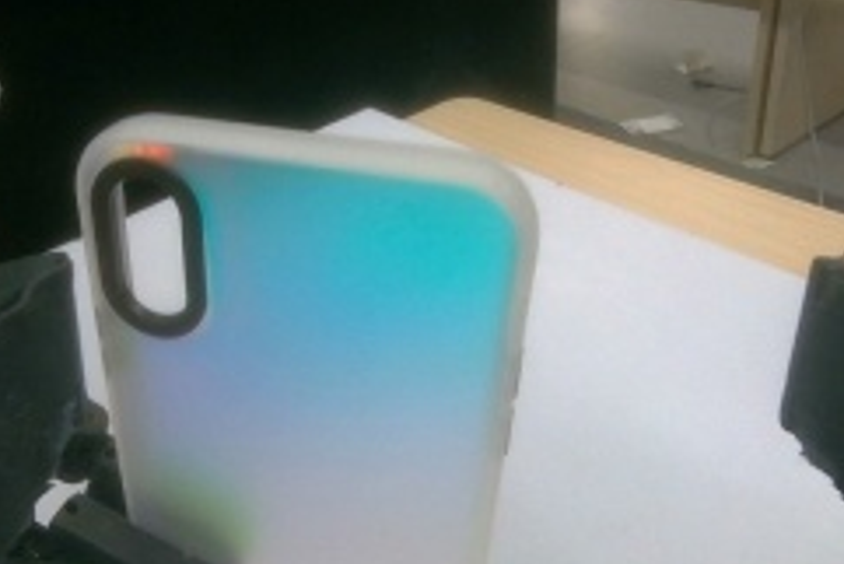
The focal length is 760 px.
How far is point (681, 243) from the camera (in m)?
0.403
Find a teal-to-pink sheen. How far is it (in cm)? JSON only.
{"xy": [320, 390], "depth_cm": 12.9}
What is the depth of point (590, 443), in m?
0.302
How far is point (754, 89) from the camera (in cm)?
164.5
